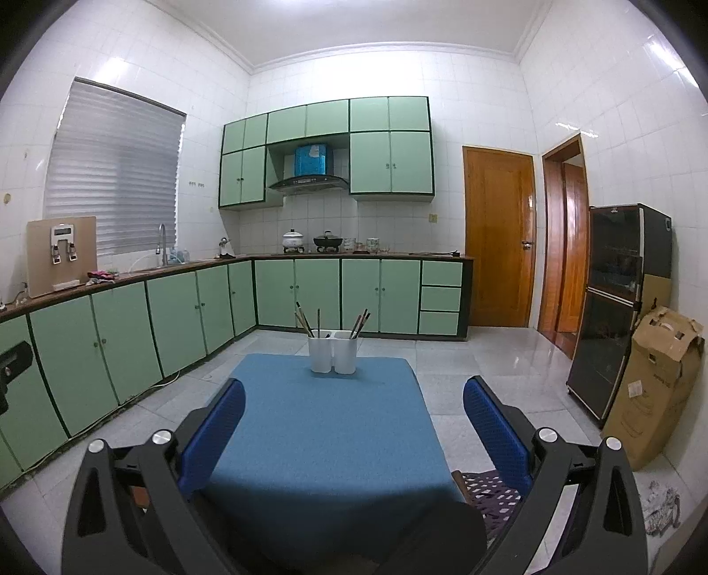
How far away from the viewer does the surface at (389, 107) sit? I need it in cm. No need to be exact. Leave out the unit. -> 213
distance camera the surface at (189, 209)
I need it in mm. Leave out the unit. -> 2274
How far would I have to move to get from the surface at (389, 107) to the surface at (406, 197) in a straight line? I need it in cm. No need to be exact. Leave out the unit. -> 96
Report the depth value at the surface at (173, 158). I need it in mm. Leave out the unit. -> 1903
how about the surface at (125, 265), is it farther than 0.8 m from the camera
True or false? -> True
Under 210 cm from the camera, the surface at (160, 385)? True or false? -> True
